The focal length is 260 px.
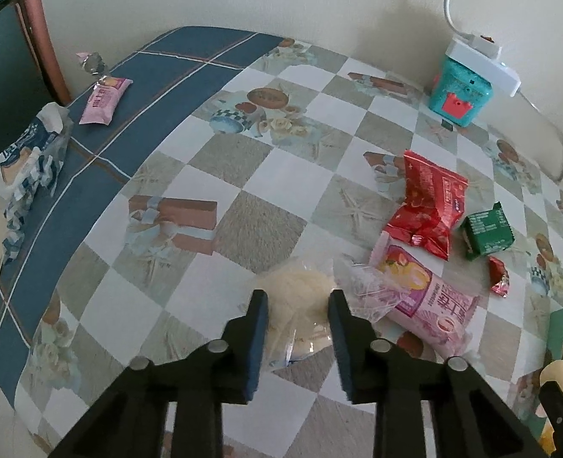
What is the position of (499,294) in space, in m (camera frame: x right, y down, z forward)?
(0.219, 0.067, 0.188)

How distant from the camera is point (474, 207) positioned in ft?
0.79

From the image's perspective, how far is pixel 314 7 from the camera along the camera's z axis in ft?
1.04

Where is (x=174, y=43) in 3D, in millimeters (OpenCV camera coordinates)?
(-217, -364, 384)

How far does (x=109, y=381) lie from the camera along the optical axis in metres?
0.15

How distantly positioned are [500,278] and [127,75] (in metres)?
0.59

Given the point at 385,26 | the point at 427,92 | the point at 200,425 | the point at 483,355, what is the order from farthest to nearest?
1. the point at 427,92
2. the point at 385,26
3. the point at 483,355
4. the point at 200,425

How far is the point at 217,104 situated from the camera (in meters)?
0.29

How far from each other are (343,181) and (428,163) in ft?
0.28

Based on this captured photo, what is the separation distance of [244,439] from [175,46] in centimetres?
57.5

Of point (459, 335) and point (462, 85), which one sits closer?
point (459, 335)

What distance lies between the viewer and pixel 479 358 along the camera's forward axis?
167mm

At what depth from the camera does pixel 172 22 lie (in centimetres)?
43.1

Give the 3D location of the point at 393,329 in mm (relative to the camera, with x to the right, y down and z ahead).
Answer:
(88, 81, 183)

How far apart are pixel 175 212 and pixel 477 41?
0.42 m

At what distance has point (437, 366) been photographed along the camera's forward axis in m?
0.07

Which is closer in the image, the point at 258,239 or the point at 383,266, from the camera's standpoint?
the point at 383,266

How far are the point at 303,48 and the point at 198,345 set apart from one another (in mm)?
442

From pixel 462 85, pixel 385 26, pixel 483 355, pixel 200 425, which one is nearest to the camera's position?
pixel 200 425

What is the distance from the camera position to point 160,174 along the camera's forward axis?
23.9cm

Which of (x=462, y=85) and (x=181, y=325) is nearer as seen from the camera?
(x=181, y=325)

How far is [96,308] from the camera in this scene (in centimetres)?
17.6

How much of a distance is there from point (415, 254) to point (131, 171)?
0.968 feet
